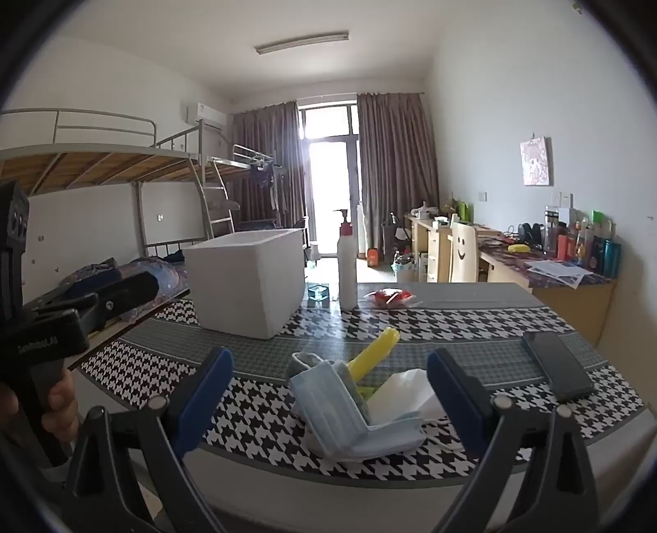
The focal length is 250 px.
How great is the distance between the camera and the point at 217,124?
3204mm

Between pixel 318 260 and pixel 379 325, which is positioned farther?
pixel 318 260

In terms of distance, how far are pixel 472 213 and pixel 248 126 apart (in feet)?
12.413

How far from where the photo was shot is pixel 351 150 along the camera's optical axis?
3.711 m

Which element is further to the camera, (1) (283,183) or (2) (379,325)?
(1) (283,183)

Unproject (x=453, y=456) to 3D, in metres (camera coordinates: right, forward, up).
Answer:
(0.118, 0.173, -0.168)

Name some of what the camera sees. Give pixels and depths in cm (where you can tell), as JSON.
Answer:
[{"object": "grey sock", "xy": [312, 363]}, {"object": "folded blue face mask", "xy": [341, 406], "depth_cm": 18.1}, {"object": "white pump bottle", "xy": [347, 267], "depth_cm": 49.0}, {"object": "red packet", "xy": [390, 297], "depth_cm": 51.1}, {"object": "small glass dish", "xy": [318, 293]}, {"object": "dark phone", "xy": [559, 369]}]

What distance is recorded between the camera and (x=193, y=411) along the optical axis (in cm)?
6.9

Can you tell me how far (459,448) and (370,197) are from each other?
12.672 feet

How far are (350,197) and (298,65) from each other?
235.5 centimetres

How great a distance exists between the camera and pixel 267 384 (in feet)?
1.001

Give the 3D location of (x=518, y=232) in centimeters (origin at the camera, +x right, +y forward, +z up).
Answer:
(109.7, 113.1, 27.3)

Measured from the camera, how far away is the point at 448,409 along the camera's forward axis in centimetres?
8.0

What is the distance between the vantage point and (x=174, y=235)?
2778mm

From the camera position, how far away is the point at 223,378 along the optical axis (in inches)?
3.70

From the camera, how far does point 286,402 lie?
27.2cm

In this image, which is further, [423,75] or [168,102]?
[423,75]

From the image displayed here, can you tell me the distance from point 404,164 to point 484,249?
2.997 metres
